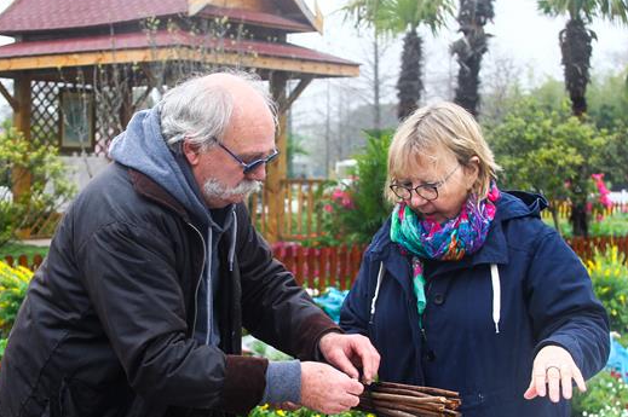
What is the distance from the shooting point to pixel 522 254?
297cm

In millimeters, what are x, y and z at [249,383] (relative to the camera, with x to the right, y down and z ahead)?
(-139, 380, 2505)

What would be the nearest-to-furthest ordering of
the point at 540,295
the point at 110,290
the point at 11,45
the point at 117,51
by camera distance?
the point at 110,290, the point at 540,295, the point at 117,51, the point at 11,45

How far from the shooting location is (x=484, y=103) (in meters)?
49.3

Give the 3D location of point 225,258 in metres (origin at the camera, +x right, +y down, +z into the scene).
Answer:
(-0.21, 0.12, 2.82)

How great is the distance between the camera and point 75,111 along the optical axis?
68.6 feet

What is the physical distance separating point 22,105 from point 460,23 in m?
7.75

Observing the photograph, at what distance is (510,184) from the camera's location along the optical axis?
63.8ft

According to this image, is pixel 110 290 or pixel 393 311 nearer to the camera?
pixel 110 290

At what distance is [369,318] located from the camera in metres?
3.17

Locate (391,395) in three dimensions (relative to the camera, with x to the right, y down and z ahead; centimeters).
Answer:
(19, 45, 281)

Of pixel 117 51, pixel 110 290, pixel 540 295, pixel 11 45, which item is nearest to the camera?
pixel 110 290

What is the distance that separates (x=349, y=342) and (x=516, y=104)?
19.0m

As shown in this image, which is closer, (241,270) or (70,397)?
(70,397)

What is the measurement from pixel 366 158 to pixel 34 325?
453 inches

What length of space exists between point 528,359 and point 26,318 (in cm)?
126

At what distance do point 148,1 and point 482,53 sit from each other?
221 inches

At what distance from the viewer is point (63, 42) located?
19711mm

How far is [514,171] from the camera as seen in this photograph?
62.7ft

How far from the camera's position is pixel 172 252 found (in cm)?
256

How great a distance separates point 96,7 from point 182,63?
21.4 ft

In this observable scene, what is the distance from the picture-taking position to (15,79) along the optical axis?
67.3 feet
